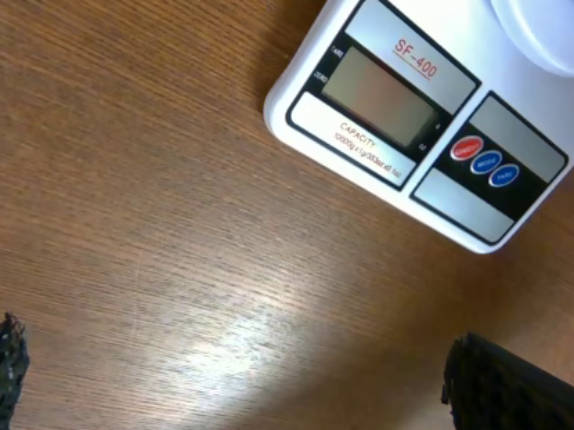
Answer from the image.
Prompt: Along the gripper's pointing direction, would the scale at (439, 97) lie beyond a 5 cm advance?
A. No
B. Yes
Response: B

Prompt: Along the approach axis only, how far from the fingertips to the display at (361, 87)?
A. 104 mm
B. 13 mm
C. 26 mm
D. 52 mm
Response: A

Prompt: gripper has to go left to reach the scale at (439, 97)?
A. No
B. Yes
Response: A

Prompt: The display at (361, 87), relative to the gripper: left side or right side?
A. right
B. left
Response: A

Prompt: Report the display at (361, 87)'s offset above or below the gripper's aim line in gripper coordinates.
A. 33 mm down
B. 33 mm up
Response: B

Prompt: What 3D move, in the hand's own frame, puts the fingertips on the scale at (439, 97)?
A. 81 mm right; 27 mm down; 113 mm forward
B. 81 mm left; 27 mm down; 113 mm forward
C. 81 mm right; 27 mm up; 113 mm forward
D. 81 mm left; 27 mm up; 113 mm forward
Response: C

